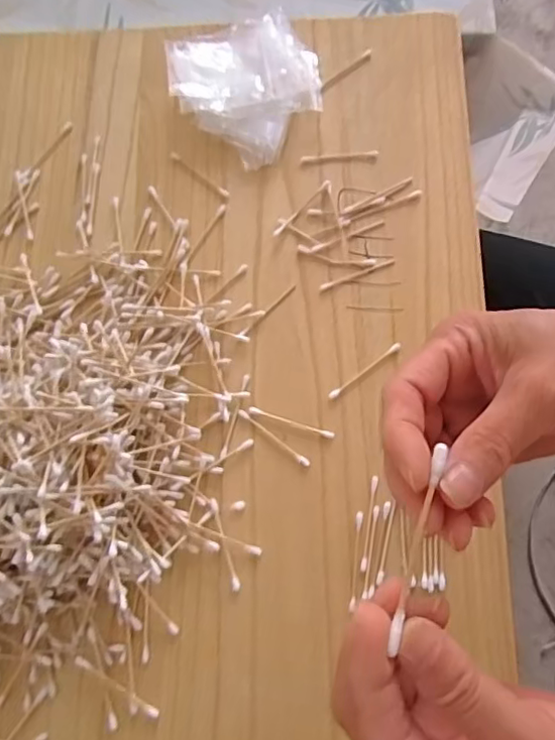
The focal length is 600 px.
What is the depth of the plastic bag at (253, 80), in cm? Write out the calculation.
Edge pixels: (169, 41), (267, 165)
Physical size: about 14.9 cm
Size in the image = sqrt((267 - 169)^2 + (165 - 41)^2) = 158 px
Distance from the camera = focal length * physical size / size in the image = 600 * 14.9 / 158 = 56.6 cm
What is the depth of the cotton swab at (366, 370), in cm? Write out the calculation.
Edge pixels: (328, 399), (401, 344)
Physical size: about 7.5 cm
Size in the image = sqrt((401 - 328)^2 + (399 - 344)^2) = 91 px
Distance from the camera = focal length * physical size / size in the image = 600 * 7.5 / 91 = 49.5 cm
